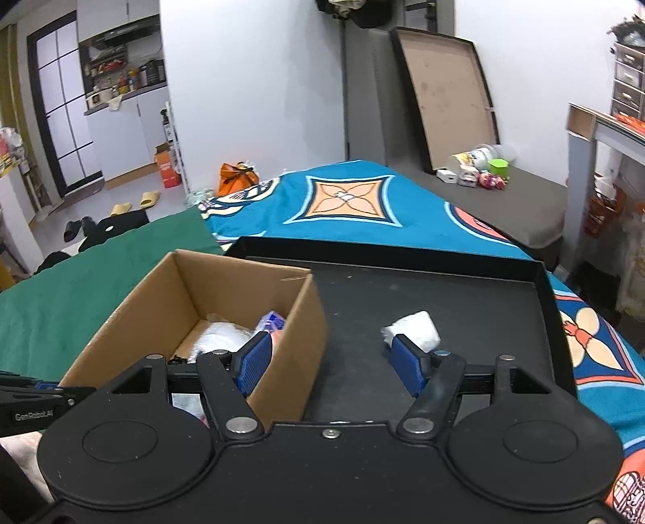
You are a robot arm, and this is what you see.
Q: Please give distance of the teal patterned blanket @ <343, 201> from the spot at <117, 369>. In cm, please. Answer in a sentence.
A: The estimated distance from the spot at <117, 369> to the teal patterned blanket @ <343, 201> is 43.2 cm.
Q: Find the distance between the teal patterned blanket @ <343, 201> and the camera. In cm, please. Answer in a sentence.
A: The camera is separated from the teal patterned blanket @ <343, 201> by 52.0 cm.
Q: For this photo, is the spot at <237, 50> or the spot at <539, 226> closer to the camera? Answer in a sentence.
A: Comparing the spot at <237, 50> and the spot at <539, 226>, the smaller distance from the camera belongs to the spot at <539, 226>.
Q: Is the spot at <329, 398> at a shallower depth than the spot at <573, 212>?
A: yep
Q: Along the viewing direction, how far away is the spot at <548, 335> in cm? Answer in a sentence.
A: The z-distance from the camera to the spot at <548, 335> is 25.5 cm.
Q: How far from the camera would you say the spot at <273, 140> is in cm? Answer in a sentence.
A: Looking through the camera, the spot at <273, 140> is about 143.3 cm away.
